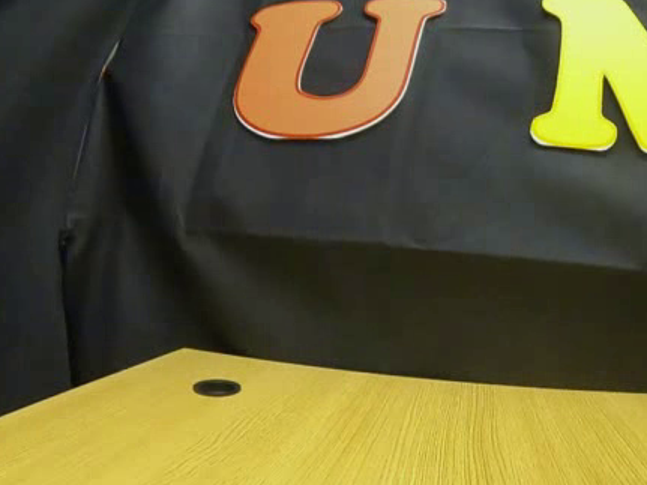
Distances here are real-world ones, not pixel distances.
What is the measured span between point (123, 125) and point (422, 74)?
17.54 inches

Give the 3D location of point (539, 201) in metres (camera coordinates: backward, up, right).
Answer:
(-0.509, 0.059, 0.242)

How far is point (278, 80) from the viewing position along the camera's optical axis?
649 millimetres

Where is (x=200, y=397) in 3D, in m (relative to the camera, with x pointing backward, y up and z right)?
(-0.448, -0.162, -0.132)

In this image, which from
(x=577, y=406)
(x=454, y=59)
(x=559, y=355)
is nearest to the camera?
(x=577, y=406)

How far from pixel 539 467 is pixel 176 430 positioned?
0.948ft

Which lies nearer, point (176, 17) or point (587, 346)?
point (587, 346)

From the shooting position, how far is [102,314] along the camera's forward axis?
0.687 meters

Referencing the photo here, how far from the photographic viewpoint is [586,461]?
28.6cm

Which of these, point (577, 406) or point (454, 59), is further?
point (454, 59)

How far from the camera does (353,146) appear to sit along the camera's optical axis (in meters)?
0.596

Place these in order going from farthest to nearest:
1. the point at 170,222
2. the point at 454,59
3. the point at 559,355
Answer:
the point at 170,222
the point at 454,59
the point at 559,355

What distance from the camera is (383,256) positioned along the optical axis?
0.571 metres

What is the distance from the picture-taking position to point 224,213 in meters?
0.651

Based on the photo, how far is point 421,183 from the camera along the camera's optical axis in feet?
1.841

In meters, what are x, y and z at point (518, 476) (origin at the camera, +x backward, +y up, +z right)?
(-0.270, -0.181, 0.124)

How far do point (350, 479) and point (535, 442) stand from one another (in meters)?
0.171

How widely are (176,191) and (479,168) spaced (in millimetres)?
415

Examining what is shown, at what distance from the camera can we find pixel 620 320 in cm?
47.0

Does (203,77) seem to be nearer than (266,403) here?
No

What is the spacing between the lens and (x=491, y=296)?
525mm

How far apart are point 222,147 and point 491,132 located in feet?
1.180

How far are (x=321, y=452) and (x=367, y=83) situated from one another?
1.639ft
